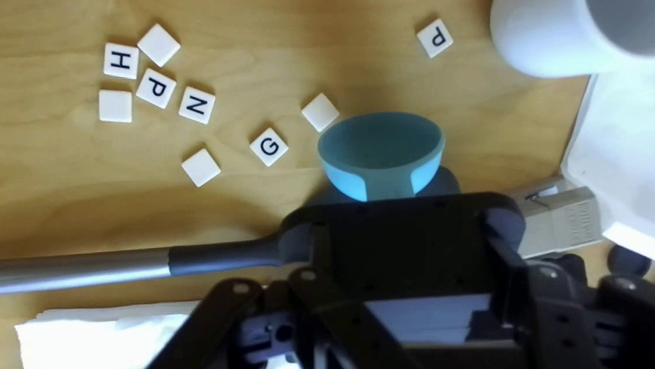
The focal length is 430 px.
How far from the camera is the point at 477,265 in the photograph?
0.452 ft

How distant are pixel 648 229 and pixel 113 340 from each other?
14.88 inches

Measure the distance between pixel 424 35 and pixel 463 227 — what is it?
0.177m

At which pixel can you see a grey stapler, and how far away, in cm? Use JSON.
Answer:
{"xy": [560, 217], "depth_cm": 25.9}

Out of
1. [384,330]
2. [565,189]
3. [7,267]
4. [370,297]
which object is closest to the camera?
[384,330]

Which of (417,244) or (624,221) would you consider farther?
(624,221)

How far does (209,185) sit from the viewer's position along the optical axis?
0.279 meters

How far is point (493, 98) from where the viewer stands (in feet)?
0.974

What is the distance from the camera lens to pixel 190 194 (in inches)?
10.96

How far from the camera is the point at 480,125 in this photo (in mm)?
298

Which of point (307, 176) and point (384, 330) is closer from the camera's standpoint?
point (384, 330)

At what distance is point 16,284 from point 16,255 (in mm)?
28

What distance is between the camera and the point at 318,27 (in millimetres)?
276

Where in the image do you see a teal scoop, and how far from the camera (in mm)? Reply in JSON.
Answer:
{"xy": [380, 154], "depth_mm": 210}

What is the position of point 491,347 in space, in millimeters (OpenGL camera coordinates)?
(37, -37, -95)

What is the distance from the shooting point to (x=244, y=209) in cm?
28.4

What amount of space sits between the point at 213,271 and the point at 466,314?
17.4 centimetres

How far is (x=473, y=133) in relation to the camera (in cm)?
29.8

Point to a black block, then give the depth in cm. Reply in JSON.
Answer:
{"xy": [410, 242], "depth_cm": 14.5}

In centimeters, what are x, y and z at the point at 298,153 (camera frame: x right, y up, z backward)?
(-1.9, 2.1, -28.4)
